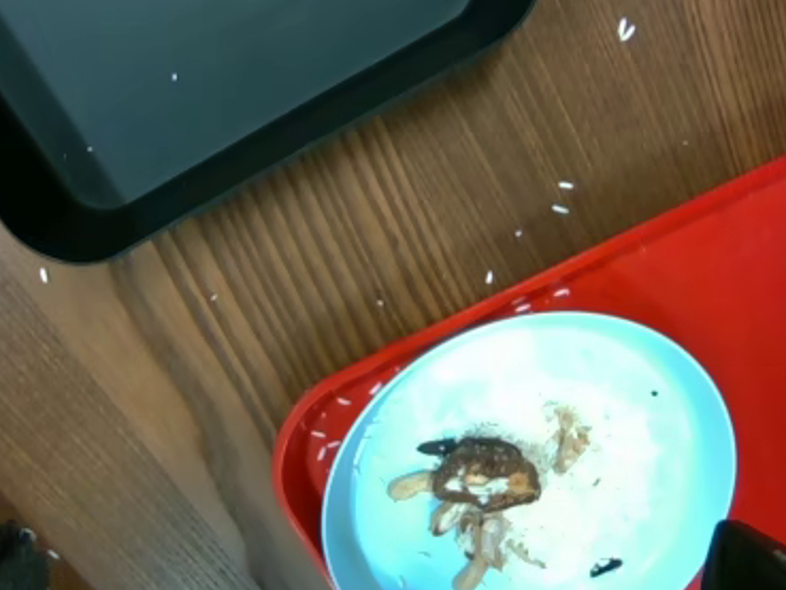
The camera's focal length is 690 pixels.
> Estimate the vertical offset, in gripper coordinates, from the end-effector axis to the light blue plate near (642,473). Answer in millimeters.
134mm down.
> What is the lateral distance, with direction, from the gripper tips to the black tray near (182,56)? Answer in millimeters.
68mm to the left.
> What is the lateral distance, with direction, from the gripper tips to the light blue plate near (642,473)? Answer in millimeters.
123mm to the right.
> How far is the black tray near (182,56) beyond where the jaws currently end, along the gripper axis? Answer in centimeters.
Around 18.6cm.
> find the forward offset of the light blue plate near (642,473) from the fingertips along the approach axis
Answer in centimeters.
Around 18.2cm.
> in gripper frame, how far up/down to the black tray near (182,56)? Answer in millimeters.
47mm up.
